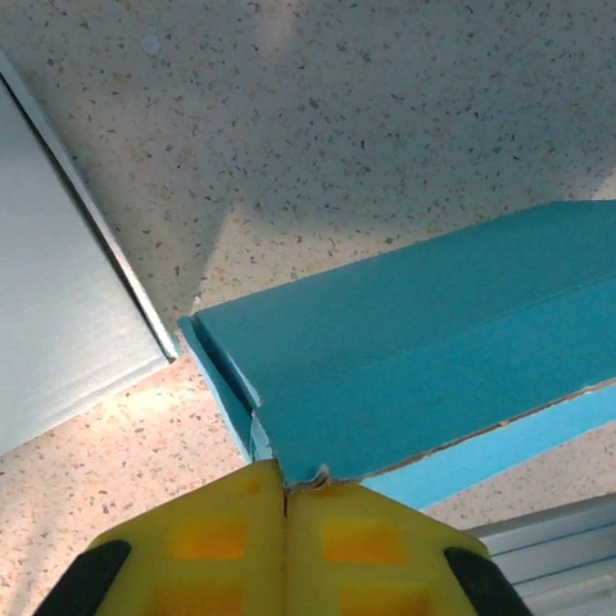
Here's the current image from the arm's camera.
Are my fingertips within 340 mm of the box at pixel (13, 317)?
Yes

